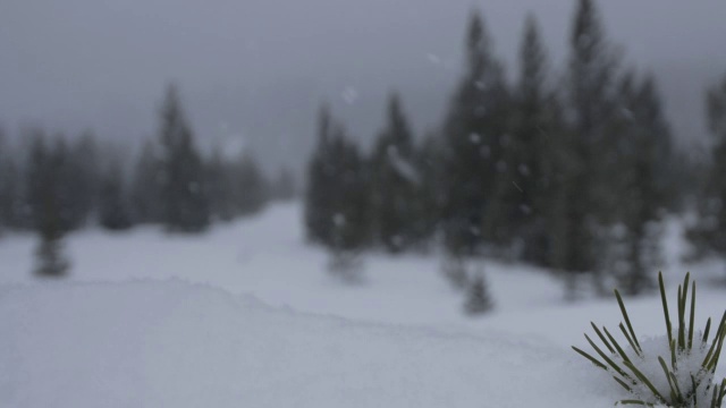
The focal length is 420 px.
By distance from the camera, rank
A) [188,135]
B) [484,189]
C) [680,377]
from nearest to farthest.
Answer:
[680,377] < [484,189] < [188,135]

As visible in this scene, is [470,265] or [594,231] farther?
[470,265]

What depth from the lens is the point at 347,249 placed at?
20625 mm

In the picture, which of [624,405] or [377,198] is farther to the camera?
[377,198]

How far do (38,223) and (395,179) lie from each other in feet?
65.8

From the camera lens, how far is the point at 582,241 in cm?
1703

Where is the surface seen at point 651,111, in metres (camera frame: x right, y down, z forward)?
(25.06, -8.02, 36.28)

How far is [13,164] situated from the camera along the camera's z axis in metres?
44.3

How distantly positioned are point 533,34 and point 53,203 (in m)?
26.2

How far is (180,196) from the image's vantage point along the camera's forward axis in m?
36.6

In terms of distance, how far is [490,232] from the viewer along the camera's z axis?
23328mm

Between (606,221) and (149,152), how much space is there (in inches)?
1942

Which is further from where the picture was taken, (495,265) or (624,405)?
(495,265)

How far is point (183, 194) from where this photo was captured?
36.7 meters

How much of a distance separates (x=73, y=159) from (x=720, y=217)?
178ft

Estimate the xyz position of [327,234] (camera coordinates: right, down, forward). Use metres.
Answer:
(-2.79, 2.35, 32.66)

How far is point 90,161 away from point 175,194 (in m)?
26.2

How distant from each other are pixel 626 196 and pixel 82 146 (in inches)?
2399

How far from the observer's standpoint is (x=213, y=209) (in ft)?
165

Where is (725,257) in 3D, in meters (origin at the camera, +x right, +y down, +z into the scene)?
(13.91, 2.07, 16.05)

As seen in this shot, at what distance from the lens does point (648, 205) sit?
15.9m

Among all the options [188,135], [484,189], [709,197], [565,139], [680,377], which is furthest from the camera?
[188,135]

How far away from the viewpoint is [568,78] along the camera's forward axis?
916 inches
